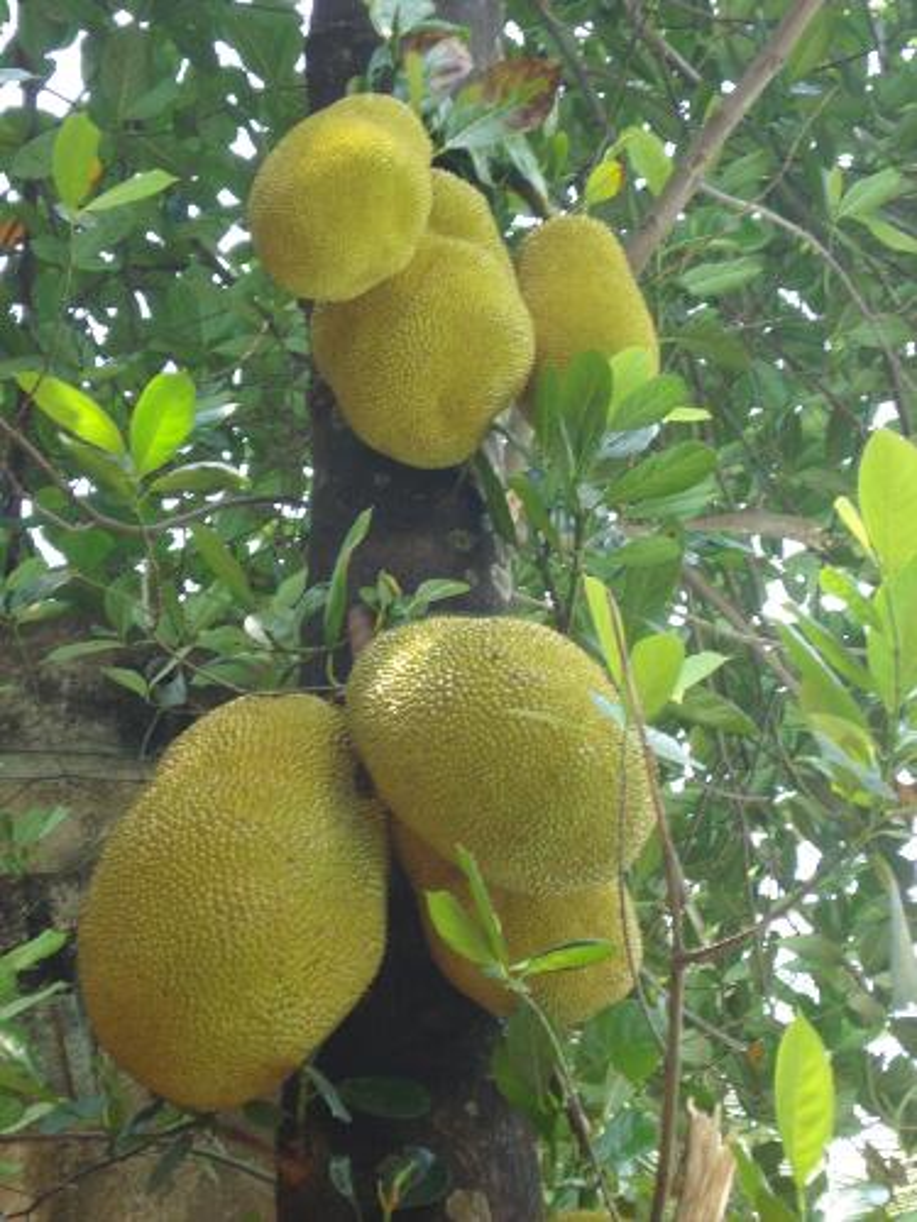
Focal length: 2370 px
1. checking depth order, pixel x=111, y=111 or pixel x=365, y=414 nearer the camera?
pixel x=365, y=414
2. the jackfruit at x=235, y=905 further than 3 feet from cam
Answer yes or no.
Yes
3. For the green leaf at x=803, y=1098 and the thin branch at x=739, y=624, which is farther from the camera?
thin branch
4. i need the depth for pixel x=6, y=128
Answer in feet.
10.9
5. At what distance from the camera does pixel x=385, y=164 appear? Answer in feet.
7.7
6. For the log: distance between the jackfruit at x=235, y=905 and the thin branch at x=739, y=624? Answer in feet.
3.5
